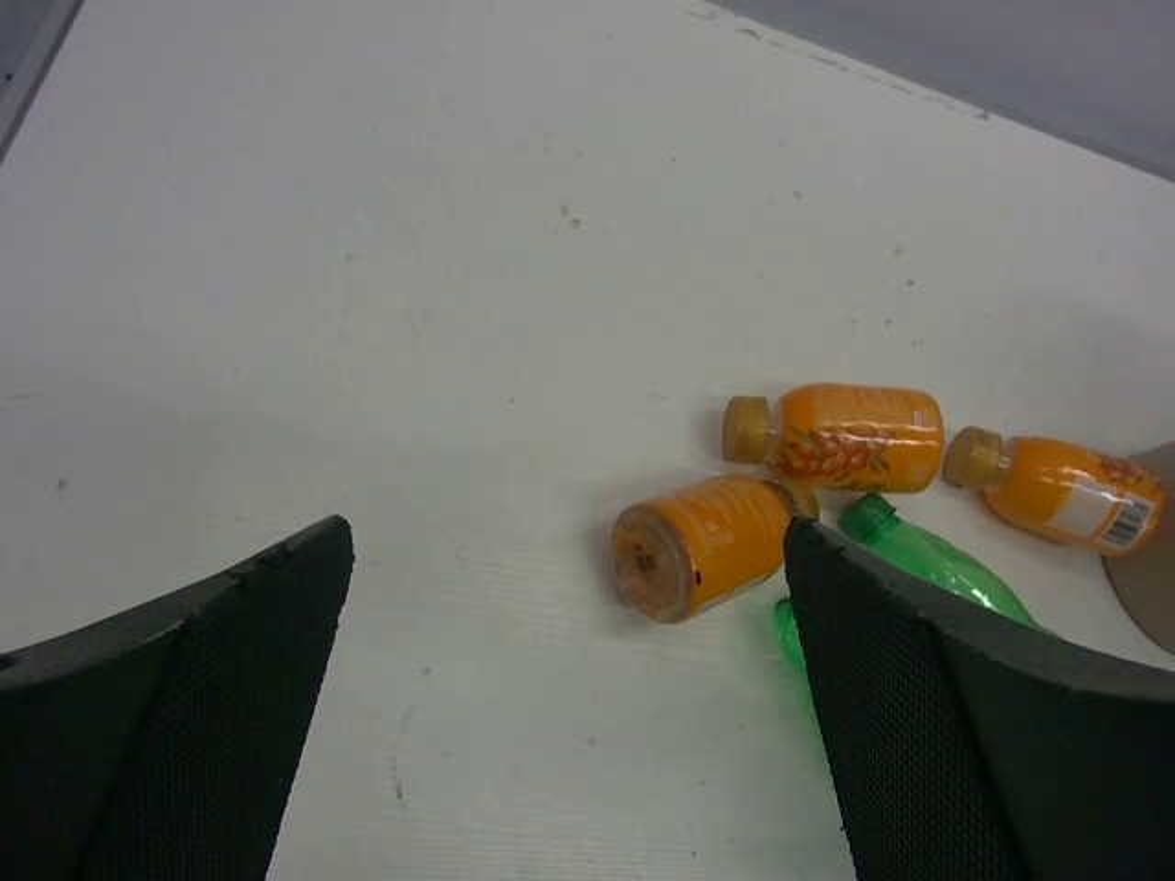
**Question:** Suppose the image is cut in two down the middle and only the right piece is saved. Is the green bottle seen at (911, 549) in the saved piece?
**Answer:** Yes.

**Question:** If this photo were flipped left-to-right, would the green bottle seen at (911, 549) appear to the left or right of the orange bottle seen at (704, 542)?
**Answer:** Left.

